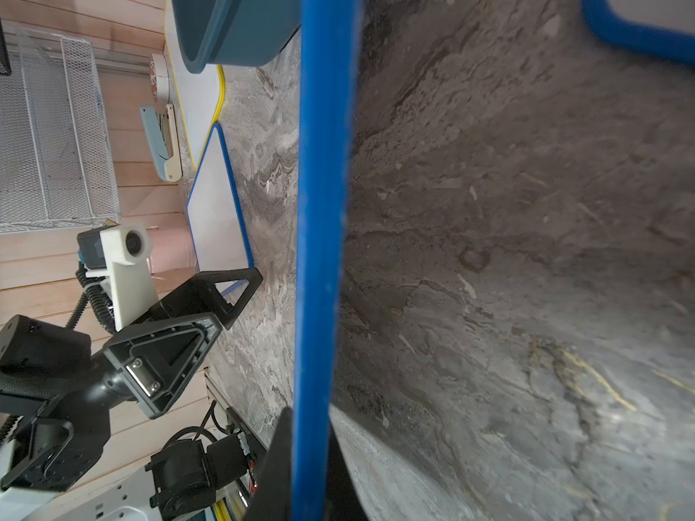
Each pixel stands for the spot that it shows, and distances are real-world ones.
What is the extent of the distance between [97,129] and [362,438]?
2.309 feet

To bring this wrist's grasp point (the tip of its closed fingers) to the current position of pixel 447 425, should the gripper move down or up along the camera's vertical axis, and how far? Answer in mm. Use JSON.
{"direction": "down", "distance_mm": 39}

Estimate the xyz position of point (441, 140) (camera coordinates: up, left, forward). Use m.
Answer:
(0.056, -0.046, 0.153)

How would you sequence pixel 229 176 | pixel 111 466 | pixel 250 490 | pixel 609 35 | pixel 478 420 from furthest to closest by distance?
pixel 111 466 → pixel 250 490 → pixel 229 176 → pixel 478 420 → pixel 609 35

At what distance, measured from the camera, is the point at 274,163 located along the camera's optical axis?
0.285m

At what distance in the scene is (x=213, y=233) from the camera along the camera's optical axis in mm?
479

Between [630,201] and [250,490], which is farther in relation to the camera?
[250,490]

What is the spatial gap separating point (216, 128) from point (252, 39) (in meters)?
0.219

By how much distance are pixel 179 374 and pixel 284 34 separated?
248mm

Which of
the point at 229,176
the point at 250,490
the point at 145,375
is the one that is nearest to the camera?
the point at 145,375

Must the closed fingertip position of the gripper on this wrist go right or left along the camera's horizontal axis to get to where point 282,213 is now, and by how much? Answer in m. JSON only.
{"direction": "left", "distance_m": 0.054}

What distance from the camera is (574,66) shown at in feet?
0.373

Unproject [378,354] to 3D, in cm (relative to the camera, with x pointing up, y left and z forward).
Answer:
(-6.2, -2.0, 21.4)

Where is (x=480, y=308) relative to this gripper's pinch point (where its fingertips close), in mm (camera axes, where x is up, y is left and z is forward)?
(28, -77, 58)

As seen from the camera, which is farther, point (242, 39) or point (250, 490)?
point (250, 490)

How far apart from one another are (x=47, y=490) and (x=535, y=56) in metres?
0.466

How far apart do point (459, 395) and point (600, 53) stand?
148 millimetres

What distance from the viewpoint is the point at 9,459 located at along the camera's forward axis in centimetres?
22.1

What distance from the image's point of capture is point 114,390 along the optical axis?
24.3cm

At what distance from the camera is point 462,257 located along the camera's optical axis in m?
0.156

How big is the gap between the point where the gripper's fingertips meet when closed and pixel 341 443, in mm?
207

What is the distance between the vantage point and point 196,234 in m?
0.580

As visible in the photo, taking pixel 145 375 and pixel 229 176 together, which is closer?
pixel 145 375

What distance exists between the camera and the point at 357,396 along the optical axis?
0.241 metres

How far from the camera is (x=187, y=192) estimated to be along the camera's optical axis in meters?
0.603

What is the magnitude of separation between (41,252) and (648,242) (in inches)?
33.40

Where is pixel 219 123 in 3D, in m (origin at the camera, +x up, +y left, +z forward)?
(0.178, 0.180, 0.384)
